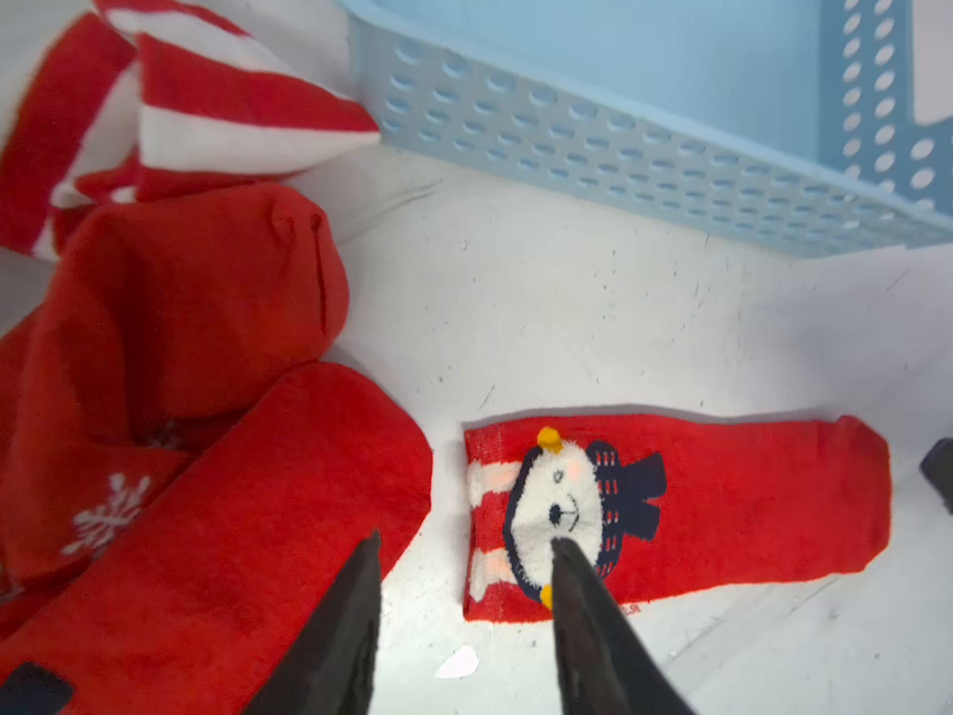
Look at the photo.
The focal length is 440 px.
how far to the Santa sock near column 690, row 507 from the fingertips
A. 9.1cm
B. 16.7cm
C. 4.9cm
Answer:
B. 16.7cm
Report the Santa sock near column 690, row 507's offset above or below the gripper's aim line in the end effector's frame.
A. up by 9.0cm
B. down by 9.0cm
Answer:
B. down by 9.0cm
